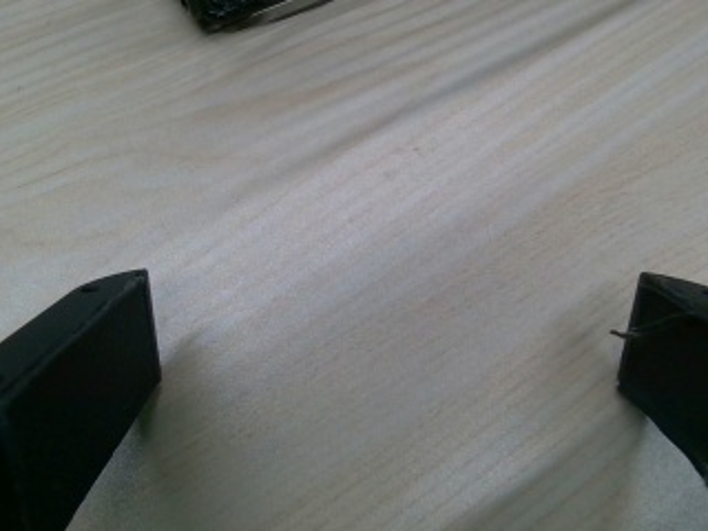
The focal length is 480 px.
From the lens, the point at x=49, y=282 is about 4.2 inches away.
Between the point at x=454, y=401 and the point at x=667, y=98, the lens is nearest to the point at x=454, y=401.
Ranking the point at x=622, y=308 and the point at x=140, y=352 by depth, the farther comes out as the point at x=622, y=308.
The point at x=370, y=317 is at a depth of 4.0 inches.
